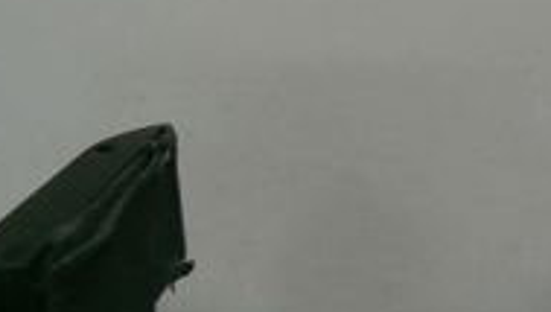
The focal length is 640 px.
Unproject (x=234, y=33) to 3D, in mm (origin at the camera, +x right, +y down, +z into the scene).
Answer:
(-10, -33, 174)

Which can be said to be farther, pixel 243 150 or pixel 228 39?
pixel 228 39

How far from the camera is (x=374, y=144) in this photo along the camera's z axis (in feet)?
0.483

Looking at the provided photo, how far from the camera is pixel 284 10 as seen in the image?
177 mm

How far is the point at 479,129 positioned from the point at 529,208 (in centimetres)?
2.3

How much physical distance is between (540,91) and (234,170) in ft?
0.252

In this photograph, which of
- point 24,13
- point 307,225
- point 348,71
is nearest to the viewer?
point 307,225

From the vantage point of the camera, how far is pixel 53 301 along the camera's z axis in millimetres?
68

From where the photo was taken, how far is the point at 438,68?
157mm

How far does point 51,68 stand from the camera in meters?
0.175

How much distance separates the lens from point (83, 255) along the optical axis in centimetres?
7.3

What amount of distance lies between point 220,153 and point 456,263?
0.060 metres

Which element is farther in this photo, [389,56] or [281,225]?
[389,56]

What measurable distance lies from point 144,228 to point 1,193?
0.080 m

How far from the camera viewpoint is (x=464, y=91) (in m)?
0.152

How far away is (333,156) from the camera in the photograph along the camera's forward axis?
0.482 feet

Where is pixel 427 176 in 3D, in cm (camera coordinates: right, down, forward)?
(3.4, 0.5, 14.0)

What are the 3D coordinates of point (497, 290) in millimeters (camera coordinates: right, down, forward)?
(44, 27, 123)

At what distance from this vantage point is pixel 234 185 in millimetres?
147

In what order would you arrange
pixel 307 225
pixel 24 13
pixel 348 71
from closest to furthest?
pixel 307 225
pixel 348 71
pixel 24 13

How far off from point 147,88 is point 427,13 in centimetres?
7.6

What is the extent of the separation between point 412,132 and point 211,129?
4.8 cm

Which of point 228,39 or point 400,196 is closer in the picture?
point 400,196
